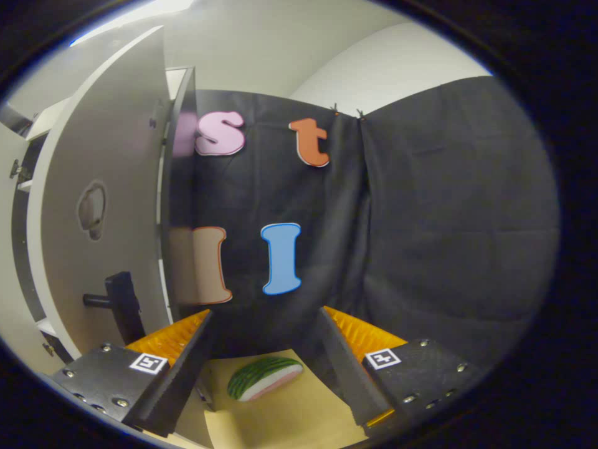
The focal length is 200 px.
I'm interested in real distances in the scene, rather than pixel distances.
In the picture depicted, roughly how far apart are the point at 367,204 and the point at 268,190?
508 mm

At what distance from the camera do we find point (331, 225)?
85.0cm

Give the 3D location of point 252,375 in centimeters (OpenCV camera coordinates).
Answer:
(-11.5, 53.5, 43.9)

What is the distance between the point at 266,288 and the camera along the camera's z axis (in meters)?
0.713

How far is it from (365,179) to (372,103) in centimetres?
60.0

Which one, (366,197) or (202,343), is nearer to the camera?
(202,343)

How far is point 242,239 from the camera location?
0.671 meters

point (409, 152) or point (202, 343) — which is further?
point (409, 152)

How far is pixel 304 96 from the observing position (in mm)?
1664

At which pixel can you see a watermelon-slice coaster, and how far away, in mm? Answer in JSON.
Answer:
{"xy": [262, 377], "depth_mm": 423}

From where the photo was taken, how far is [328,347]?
0.110 m

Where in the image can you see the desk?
(293, 415)

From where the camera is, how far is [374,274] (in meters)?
0.902

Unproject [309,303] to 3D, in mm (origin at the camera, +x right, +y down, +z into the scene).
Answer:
(55, 381, 796)

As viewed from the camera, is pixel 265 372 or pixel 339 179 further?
pixel 339 179

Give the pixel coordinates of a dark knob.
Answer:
[119, 302]

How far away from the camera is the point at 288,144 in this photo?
2.526ft

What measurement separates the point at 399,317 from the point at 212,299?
2.639 ft

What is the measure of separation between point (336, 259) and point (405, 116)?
0.854 m

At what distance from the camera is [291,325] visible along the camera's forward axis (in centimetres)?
76.4
